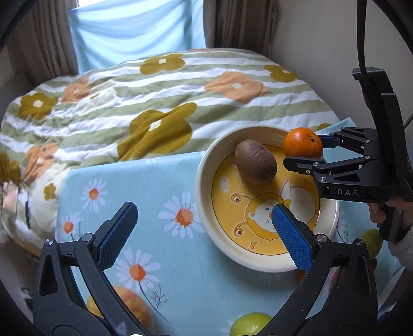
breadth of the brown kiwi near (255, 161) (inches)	2
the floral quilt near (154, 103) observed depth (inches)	23
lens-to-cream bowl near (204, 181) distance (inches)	7
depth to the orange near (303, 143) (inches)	6
